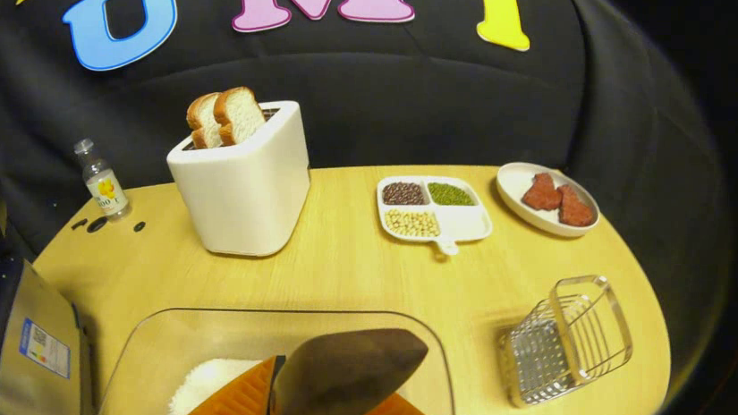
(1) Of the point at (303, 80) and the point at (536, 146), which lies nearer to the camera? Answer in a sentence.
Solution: Depth-wise, of the point at (303, 80) and the point at (536, 146), the nearer is the point at (303, 80).
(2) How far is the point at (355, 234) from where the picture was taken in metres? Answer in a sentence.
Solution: The point at (355, 234) is at a depth of 0.384 meters.
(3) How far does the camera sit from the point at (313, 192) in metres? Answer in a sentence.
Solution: From where the picture was taken, the point at (313, 192) is about 0.473 meters away.
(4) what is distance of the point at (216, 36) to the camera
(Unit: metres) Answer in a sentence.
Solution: The distance from the camera to the point at (216, 36) is 0.405 meters.
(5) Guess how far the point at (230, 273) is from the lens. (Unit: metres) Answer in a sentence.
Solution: The depth of the point at (230, 273) is 0.312 meters.
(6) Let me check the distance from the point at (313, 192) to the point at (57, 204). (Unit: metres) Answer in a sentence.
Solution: The segment joining the point at (313, 192) and the point at (57, 204) has a length of 0.733 meters.
